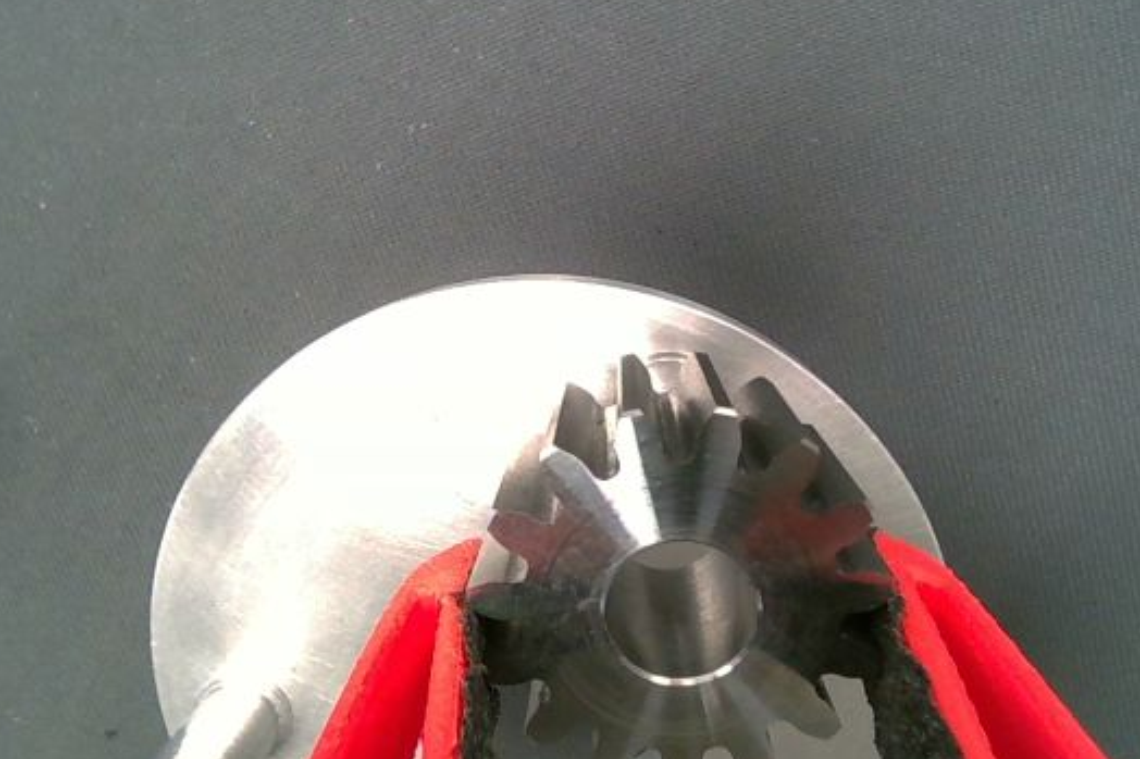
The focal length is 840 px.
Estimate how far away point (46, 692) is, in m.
0.15
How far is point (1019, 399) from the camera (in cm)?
13.3
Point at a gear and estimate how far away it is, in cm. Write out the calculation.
Location: (686, 525)
Opposite edges: (501, 488), (865, 670)
Span in the image = sqrt((865 - 501)^2 + (670 - 488)^2) = 407 px
Physical span: about 4.1 cm
Depth = focal length * physical span / span in the image = 840 * 4.1 / 407 = 8.5 cm
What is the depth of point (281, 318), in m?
0.14
